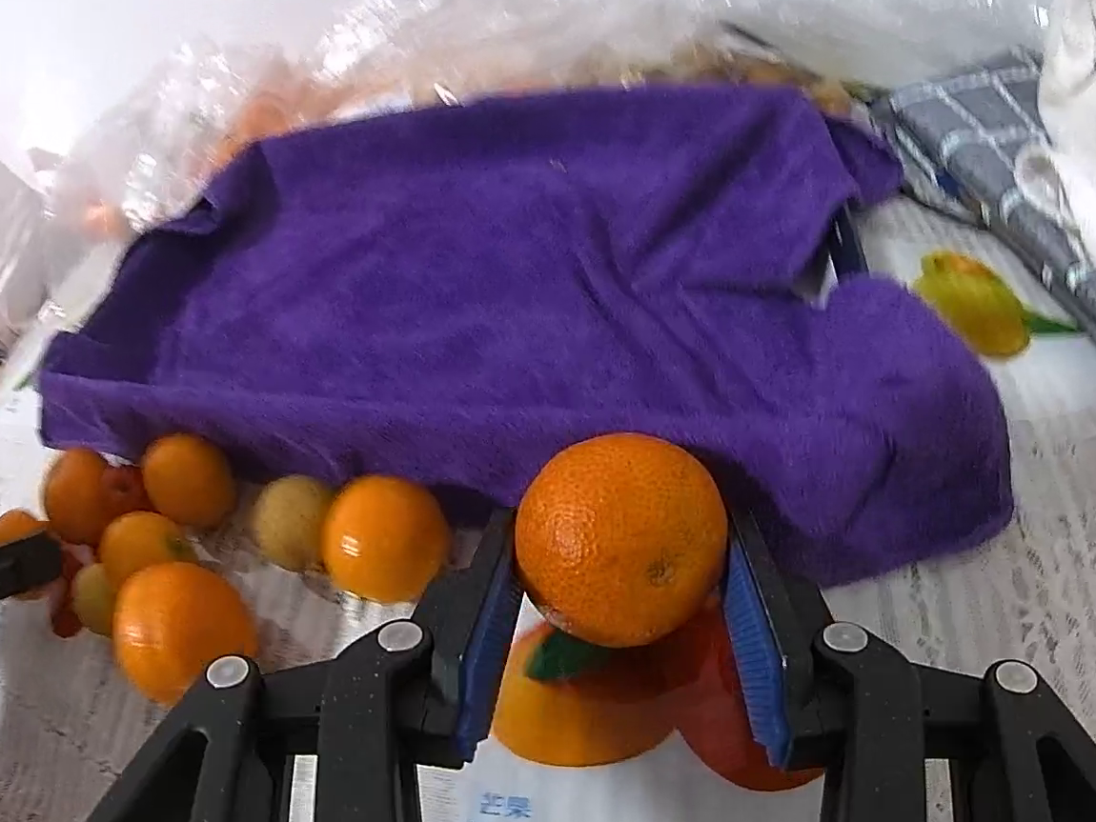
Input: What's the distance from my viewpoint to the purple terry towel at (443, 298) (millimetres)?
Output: 216 mm
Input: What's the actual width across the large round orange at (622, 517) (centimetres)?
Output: 3.8 cm
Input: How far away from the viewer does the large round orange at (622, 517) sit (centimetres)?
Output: 9.7 cm
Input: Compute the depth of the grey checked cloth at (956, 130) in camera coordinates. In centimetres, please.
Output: 22.2 cm
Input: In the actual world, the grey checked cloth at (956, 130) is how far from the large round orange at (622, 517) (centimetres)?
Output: 23.9 cm
